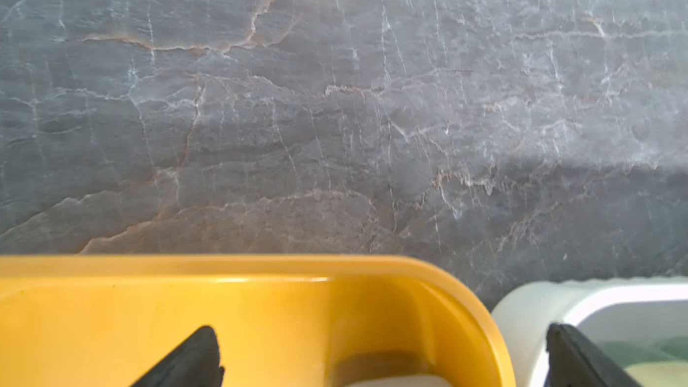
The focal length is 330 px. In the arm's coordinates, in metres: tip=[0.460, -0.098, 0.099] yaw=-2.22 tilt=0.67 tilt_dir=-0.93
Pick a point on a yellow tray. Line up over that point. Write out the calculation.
Yellow tray: at (30, 336)
Going straight down, the gripper lands at: (346, 292)
Error right in the picture ≈ -0.136 m
Error up in the picture ≈ -0.011 m
Picture right, in the arm's axes = (cos(yaw), sin(yaw)) = (cos(-2.22), sin(-2.22)) = (-0.605, -0.797)
Picture up, in the arm's axes = (-sin(yaw), cos(yaw)) = (0.797, -0.605)
Move = error right × picture right + error up × picture up = -0.136 × (-0.605, -0.797) + (-0.011) × (0.797, -0.605) = (0.074, 0.115) m
Goal = tip + move = (0.460, -0.098) + (0.074, 0.115) = (0.534, 0.017) m
Distance to move = √(0.074² + 0.115²) = 0.137 m
Lined up to begin with (within 0.02 m)? 0.137 ≥ 0.02, so no
